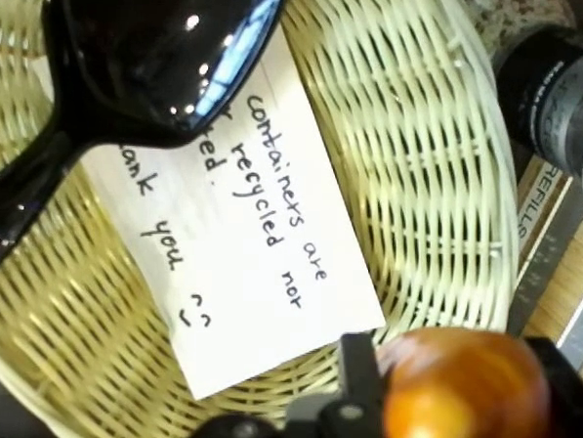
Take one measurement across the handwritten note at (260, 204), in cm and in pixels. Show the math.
Physical size ≈ 8.0 cm
Endpoints: (131, 256), (335, 174)
Size in the image = √((335 − 131)² + (256 − 174)²) = 220 px
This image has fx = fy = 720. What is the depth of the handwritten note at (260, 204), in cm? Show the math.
Depth = focal length × physical size / size in the image = 720 × 8.0 / 220 = 26.2 cm
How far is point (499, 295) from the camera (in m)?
0.255
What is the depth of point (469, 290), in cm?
26.0
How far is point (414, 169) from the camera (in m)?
0.244
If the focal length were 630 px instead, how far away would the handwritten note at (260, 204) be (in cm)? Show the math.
Depth = focal length × physical size / size in the image = 630 × 8.0 / 220 = 22.9 cm
